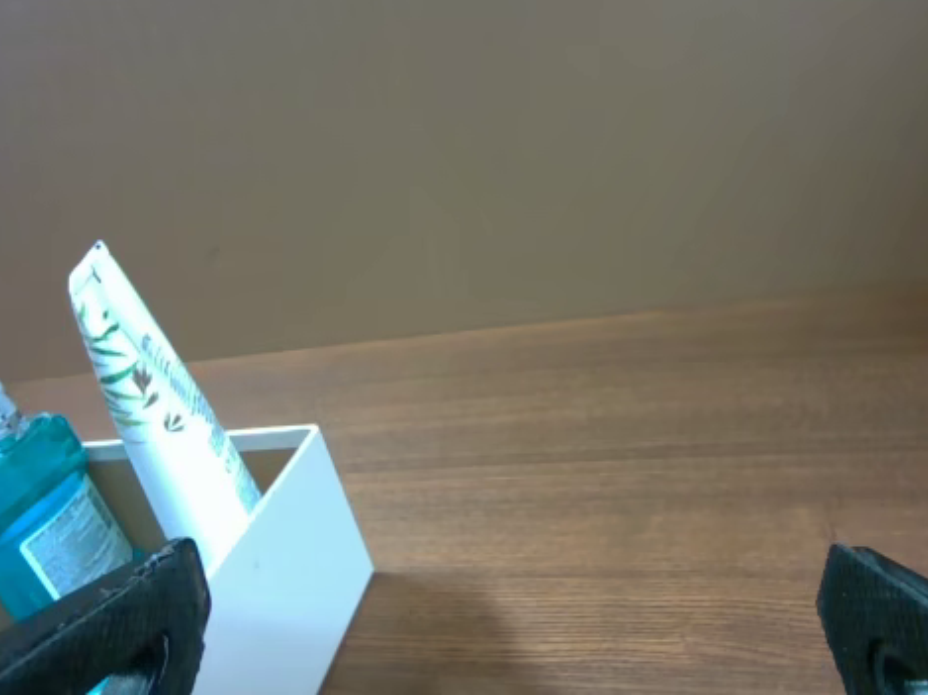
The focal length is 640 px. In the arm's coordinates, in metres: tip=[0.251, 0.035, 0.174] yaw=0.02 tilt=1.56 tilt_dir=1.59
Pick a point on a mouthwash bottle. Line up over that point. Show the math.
Mouthwash bottle: at (14, 513)
Going straight down, the gripper lands: below the picture
Gap right in the picture ~ -0.250 m
Gap up in the picture ~ 0.153 m
Picture right, in the arm's axes = (cos(yaw), sin(yaw)) = (cos(0.02), sin(0.02)) = (1.000, 0.020)
Picture up, in the arm's axes = (-sin(yaw), cos(yaw)) = (-0.020, 1.000)
Move = gap right * picture right + gap up * picture up = -0.250 * (1.000, 0.020) + 0.153 * (-0.020, 1.000) = (-0.253, 0.148) m
Target = tip + move = (0.251, 0.035) + (-0.253, 0.148) = (-0.002, 0.183) m
Distance to move = sqrt((-0.253)**2 + 0.148**2) = 0.293 m
Already lined up (within 0.02 m)? 0.293 >= 0.02, so no
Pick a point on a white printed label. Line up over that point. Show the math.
White printed label: at (76, 549)
Going straight down, the gripper lands: below the picture
Gap right in the picture ~ -0.246 m
Gap up in the picture ~ 0.164 m
Picture right, in the arm's axes = (cos(yaw), sin(yaw)) = (cos(0.02), sin(0.02)) = (1.000, 0.020)
Picture up, in the arm's axes = (-sin(yaw), cos(yaw)) = (-0.020, 1.000)
Move = gap right * picture right + gap up * picture up = -0.246 * (1.000, 0.020) + 0.164 * (-0.020, 1.000) = (-0.249, 0.159) m
Target = tip + move = (0.251, 0.035) + (-0.249, 0.159) = (0.002, 0.194) m
Distance to move = sqrt((-0.249)**2 + 0.159**2) = 0.295 m
Already lined up (within 0.02 m)? 0.295 >= 0.02, so no
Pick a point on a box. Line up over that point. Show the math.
Box: at (291, 575)
Going straight down, the gripper lands: below the picture
Gap right in the picture ~ -0.131 m
Gap up in the picture ~ 0.143 m
Picture right, in the arm's axes = (cos(yaw), sin(yaw)) = (cos(0.02), sin(0.02)) = (1.000, 0.020)
Picture up, in the arm's axes = (-sin(yaw), cos(yaw)) = (-0.020, 1.000)
Move = gap right * picture right + gap up * picture up = -0.131 * (1.000, 0.020) + 0.143 * (-0.020, 1.000) = (-0.134, 0.140) m
Target = tip + move = (0.251, 0.035) + (-0.134, 0.140) = (0.117, 0.175) m
Distance to move = sqrt((-0.134)**2 + 0.140**2) = 0.194 m
Already lined up (within 0.02 m)? 0.194 >= 0.02, so no
